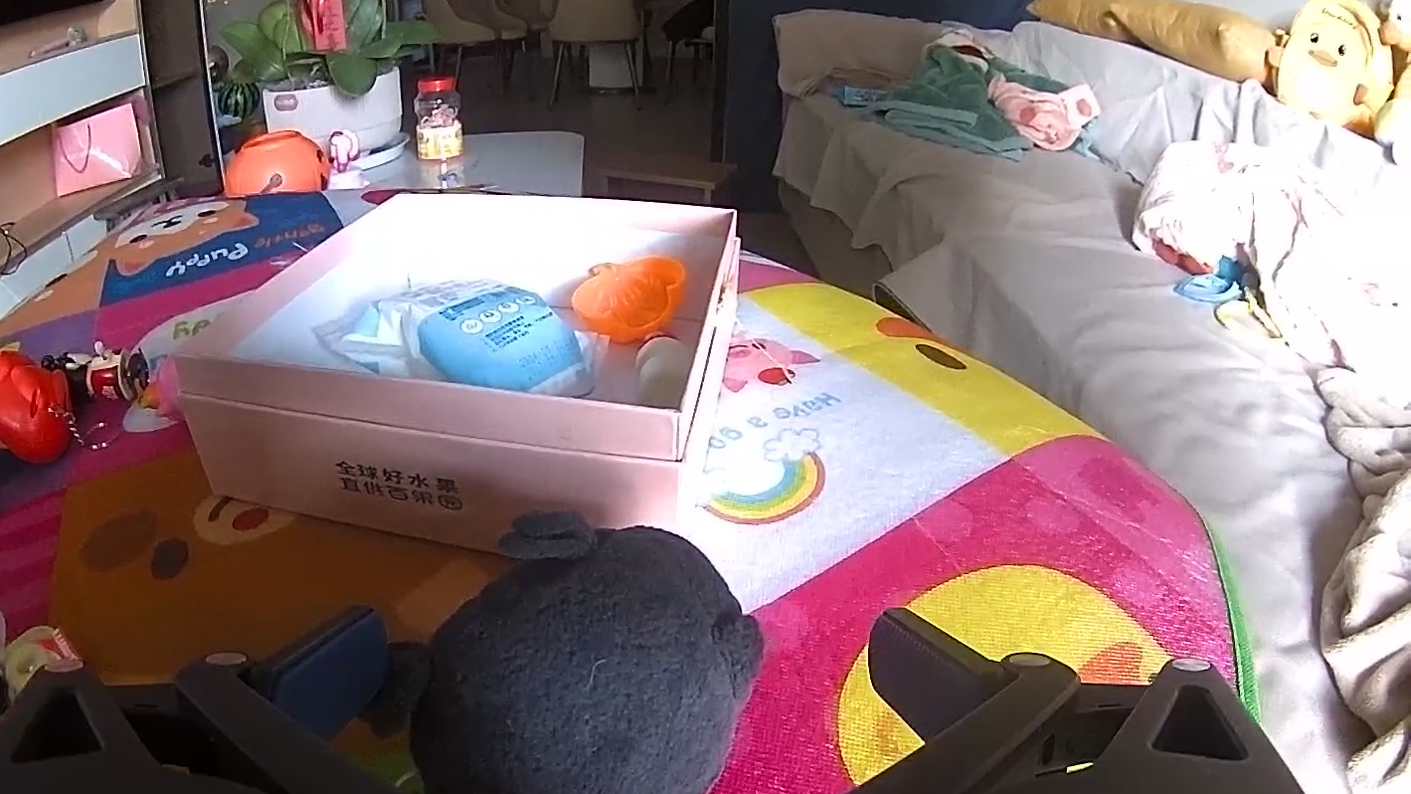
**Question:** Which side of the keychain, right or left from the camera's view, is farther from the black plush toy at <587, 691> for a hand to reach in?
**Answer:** left

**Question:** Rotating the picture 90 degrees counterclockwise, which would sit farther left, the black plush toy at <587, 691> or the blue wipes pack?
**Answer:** the blue wipes pack

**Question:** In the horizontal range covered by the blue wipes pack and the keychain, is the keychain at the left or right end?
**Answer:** left

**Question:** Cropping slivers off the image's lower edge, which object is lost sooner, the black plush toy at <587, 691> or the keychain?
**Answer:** the black plush toy

